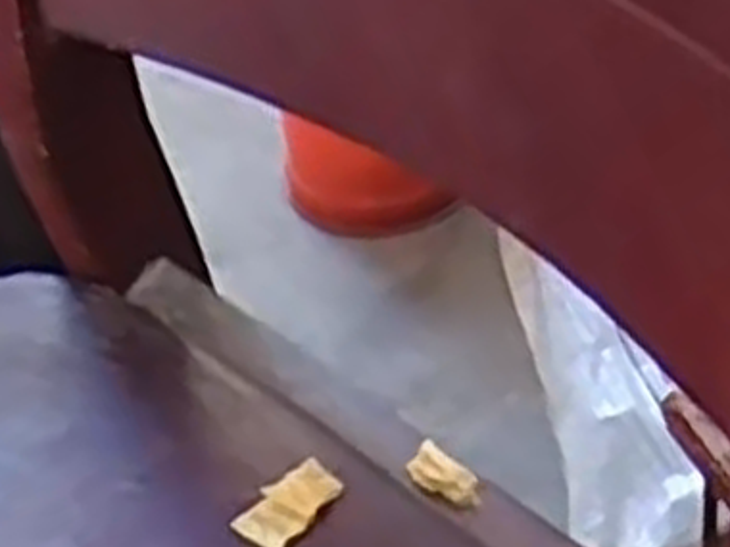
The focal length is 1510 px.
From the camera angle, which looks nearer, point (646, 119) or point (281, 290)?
point (646, 119)

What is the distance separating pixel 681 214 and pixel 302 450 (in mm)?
197

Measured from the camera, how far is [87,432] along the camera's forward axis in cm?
52.7

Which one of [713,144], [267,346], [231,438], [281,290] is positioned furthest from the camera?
[281,290]

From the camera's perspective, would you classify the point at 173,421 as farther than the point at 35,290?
No

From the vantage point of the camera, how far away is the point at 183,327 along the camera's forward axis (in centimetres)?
58.2

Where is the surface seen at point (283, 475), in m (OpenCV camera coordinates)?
(-0.026, 0.066, 0.496)

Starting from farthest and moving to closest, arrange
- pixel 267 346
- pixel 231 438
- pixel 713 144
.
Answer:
pixel 267 346 → pixel 231 438 → pixel 713 144

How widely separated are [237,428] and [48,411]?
0.218ft

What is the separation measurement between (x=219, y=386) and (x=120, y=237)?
90mm

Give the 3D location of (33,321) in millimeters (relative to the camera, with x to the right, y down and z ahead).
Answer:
(-121, 18, 573)

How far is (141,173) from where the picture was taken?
59.3 cm

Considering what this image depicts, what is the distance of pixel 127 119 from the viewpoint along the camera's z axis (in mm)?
571

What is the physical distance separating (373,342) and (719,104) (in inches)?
33.95

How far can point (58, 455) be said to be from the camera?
1.706 ft

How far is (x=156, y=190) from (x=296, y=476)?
15.8 cm

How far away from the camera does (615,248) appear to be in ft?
1.259

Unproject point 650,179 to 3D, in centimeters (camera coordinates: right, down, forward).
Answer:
(7.0, -2.3, 36.5)

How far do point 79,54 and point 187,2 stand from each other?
0.068 meters

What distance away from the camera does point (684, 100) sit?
34.6cm

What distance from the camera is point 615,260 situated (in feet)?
1.261

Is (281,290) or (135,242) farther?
(281,290)

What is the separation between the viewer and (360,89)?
1.482ft
